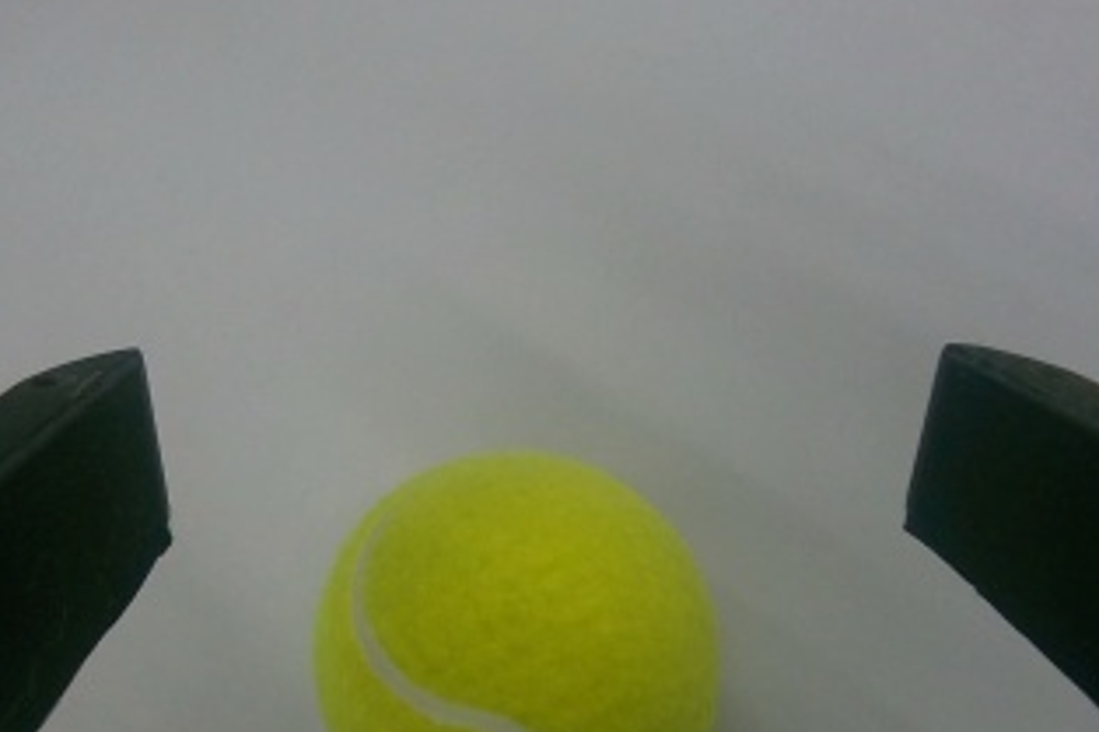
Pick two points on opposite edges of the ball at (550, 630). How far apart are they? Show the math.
Physical span ≈ 6.1 cm
Endpoints: (316, 630), (715, 630)
Span in pixels = 715 - 316 = 399 px
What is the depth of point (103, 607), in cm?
7.3
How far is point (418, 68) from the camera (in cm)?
24.3
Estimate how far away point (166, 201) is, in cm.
23.5
